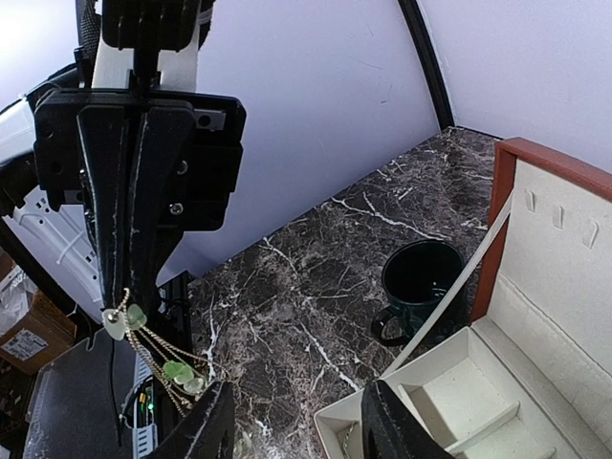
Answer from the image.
Measured from the camera, the farther of the spot at pixel 133,262 and the spot at pixel 130,123 is the spot at pixel 130,123.
The spot at pixel 552,228 lies at roughly 0.173 metres from the camera.
The camera's distance to the spot at pixel 60,428 comes out to 0.441 metres.
The distance of the spot at pixel 552,228 from the spot at pixel 451,68 is about 0.602 metres.
The depth at the spot at pixel 238,338 is 0.470 metres.
Seen from the camera, the spot at pixel 63,370 lies at a depth of 0.594 metres.
